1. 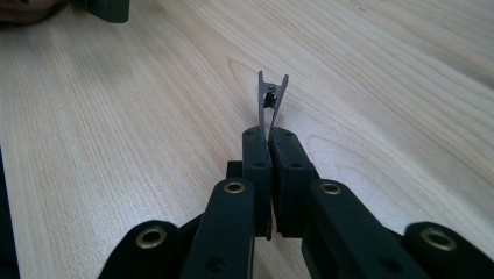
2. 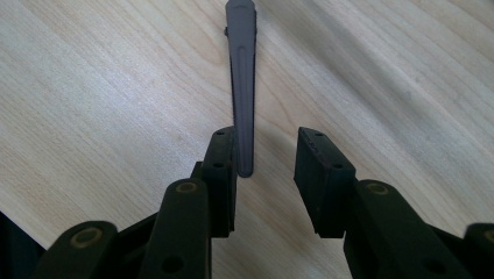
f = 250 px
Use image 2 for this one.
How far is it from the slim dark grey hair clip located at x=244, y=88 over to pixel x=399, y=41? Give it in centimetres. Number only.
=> 7.3
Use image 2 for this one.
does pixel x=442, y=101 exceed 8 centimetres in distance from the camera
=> Yes.
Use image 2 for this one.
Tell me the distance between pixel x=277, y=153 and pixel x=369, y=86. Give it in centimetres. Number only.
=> 5.2
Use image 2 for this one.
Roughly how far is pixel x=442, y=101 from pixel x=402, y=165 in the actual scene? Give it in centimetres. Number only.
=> 3.4
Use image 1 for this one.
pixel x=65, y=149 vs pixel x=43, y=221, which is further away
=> pixel x=65, y=149
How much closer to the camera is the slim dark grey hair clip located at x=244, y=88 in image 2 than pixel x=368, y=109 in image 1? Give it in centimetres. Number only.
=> 2.3
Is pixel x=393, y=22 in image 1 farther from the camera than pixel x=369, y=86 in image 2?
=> Yes.
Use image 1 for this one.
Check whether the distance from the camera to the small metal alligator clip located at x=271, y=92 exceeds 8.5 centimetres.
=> Yes.
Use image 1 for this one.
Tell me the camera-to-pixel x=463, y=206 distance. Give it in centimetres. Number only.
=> 10.5
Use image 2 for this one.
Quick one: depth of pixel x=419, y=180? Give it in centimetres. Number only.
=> 11.9
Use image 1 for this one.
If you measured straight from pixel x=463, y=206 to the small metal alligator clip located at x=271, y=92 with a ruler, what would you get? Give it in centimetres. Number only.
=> 9.4
